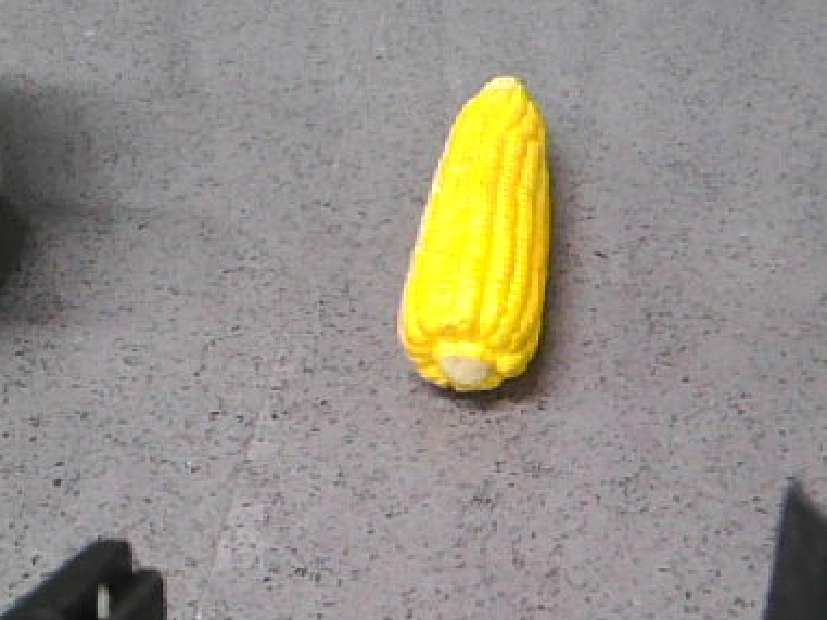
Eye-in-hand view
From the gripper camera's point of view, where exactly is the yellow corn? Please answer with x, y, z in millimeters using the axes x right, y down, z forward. [13, -12, 371]
